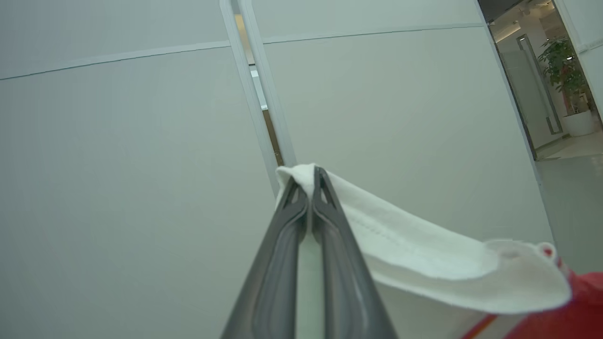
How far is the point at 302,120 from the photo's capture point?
63.8 cm

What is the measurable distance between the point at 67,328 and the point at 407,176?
912mm

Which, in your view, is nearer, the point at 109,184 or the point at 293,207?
the point at 293,207

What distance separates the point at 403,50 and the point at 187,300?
95.0 centimetres

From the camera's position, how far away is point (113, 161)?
1.639ft

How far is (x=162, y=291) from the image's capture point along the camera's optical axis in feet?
1.629

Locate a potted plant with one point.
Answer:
[568,80]

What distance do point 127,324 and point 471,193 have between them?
3.400 feet

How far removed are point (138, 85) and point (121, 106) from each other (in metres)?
0.062

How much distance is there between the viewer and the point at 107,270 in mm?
472

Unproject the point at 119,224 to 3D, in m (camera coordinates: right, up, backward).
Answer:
(-0.397, -0.138, -0.489)

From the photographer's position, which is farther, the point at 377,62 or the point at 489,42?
the point at 489,42

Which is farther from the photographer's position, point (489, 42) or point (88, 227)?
point (489, 42)

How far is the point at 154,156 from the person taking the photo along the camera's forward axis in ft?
1.722

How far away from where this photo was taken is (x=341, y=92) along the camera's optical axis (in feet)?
2.234

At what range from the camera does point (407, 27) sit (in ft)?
2.533

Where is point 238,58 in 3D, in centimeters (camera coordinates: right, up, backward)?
(-16.4, 27.2, -59.9)

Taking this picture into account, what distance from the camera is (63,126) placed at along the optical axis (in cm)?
47.9
